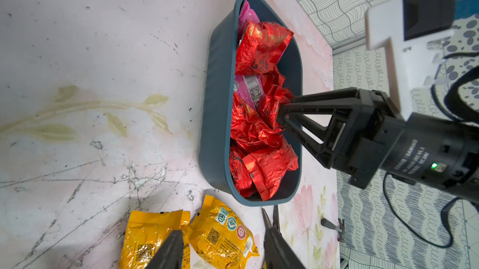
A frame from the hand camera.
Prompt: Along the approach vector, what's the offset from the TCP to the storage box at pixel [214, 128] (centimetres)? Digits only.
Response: 11.9

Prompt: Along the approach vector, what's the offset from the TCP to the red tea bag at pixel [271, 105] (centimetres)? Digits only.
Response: 14.5

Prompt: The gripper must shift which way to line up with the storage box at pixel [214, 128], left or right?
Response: left

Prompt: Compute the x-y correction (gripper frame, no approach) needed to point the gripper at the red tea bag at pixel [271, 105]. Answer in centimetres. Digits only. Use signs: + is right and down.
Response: (5.7, -2.6)

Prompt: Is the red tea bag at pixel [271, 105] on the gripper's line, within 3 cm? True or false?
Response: false

